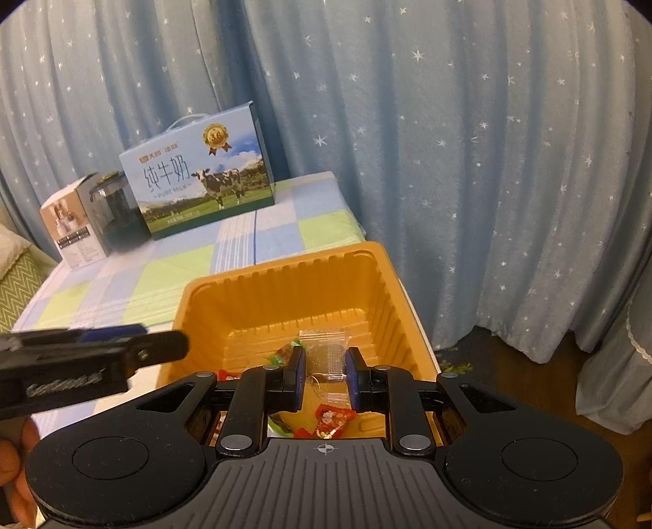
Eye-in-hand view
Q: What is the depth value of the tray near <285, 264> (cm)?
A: 31.4
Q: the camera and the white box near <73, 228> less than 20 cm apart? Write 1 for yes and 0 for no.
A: 0
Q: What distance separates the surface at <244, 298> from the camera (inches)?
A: 12.7
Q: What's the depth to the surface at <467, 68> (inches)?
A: 20.0
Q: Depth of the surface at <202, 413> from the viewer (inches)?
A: 2.9
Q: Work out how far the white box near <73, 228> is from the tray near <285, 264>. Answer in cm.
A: 56.9
